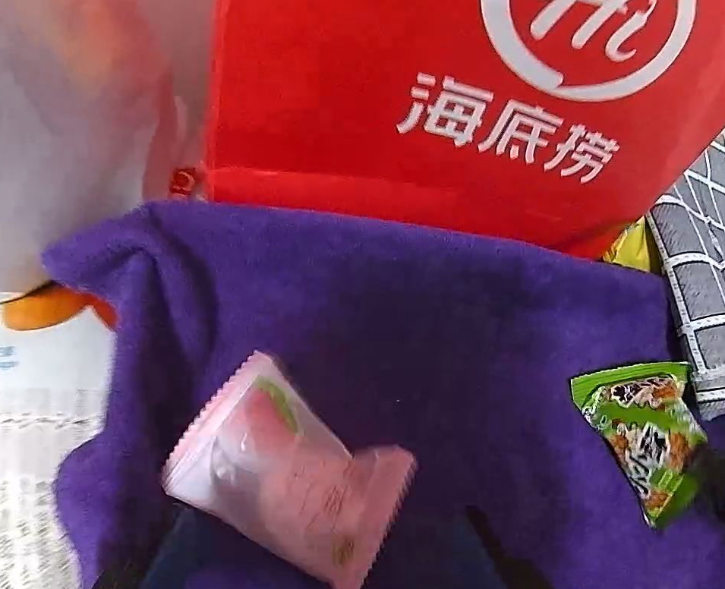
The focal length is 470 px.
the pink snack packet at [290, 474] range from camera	131 millimeters
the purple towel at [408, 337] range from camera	199 millimeters
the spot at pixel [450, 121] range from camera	162 millimeters
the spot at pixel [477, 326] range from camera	214 millimeters
